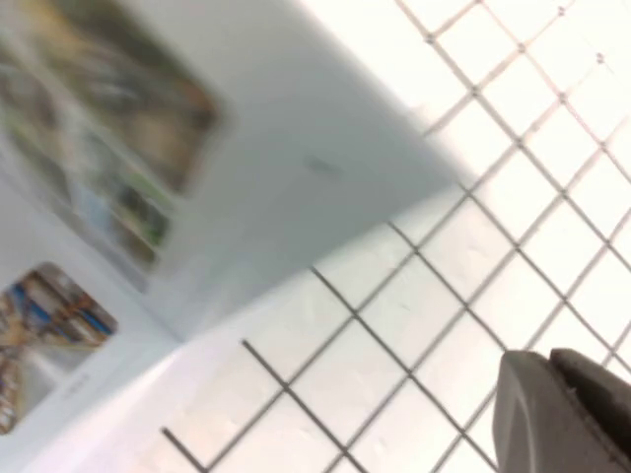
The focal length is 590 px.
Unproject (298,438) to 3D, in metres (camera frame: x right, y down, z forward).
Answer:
(-0.006, 0.090, 0.279)

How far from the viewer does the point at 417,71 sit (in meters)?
0.349

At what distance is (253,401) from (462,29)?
258mm

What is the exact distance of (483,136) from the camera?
357 millimetres

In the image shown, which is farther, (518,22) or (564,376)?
(518,22)

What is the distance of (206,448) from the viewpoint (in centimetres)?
26.4

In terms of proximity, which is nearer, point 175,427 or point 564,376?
point 564,376

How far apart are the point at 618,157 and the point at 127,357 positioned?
1.059 feet

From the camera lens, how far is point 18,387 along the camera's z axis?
0.795ft

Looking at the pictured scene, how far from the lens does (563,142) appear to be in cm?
37.4

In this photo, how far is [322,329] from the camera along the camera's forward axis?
295 mm

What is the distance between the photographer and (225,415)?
27.0 centimetres

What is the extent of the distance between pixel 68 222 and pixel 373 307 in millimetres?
152

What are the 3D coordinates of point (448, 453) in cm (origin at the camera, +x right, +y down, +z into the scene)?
(6.8, 10.5, 30.1)

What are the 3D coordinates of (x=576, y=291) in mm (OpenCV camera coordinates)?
(155, 27, 351)

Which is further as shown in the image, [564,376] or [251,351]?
[251,351]

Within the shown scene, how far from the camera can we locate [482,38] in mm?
375

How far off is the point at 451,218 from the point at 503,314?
61mm

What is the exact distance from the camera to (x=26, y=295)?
251mm

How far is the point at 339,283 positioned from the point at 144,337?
0.327 ft

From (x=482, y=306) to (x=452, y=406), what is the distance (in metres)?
0.057

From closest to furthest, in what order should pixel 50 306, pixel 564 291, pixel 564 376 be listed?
pixel 564 376
pixel 50 306
pixel 564 291

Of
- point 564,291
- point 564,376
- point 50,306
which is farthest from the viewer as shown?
point 564,291
